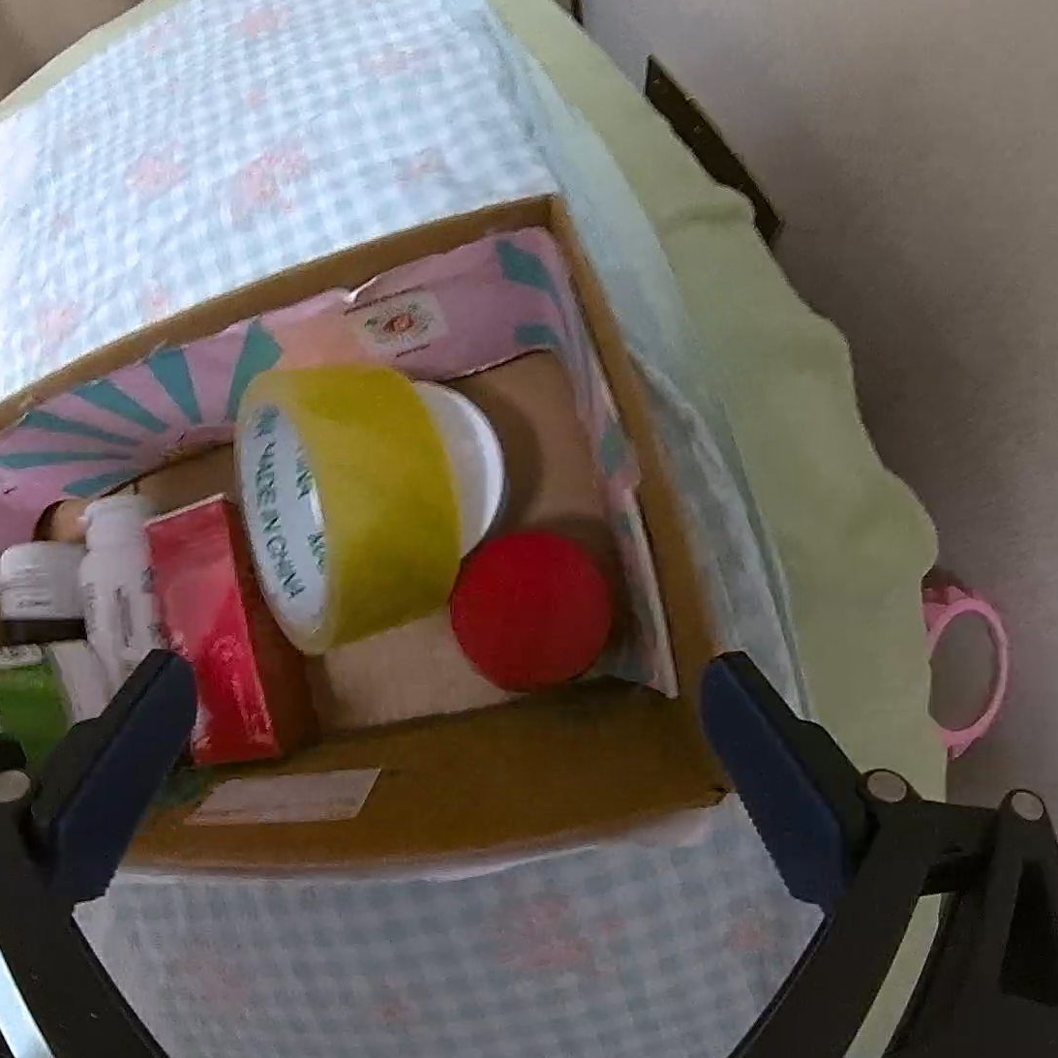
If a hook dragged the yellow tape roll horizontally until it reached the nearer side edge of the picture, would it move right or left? left
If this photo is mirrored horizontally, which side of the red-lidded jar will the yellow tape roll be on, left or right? right
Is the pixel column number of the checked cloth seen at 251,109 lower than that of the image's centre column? yes
